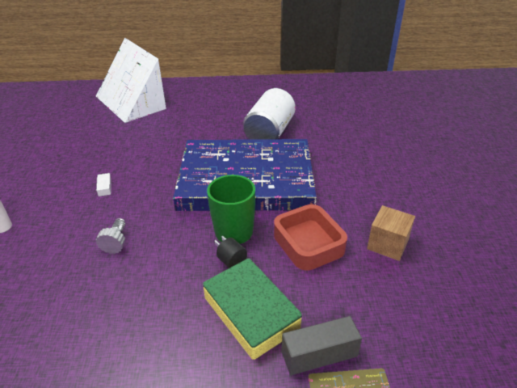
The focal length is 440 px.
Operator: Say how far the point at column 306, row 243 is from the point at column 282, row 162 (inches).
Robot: 6.9
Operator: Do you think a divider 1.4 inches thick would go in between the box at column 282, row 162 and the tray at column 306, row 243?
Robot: no
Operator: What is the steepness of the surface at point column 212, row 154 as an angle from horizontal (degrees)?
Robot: 0
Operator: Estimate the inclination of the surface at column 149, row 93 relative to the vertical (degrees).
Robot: 0
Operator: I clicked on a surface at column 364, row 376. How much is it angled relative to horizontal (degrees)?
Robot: 0
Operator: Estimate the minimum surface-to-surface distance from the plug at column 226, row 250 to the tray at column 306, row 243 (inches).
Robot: 2.2
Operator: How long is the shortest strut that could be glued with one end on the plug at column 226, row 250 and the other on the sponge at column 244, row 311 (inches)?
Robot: 0.5
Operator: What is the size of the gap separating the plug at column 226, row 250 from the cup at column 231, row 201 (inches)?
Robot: 0.3
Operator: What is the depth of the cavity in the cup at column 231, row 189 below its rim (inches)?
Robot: 3.1
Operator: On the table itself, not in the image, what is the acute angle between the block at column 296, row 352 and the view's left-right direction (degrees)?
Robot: 16
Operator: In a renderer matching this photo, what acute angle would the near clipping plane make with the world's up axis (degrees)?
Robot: 39
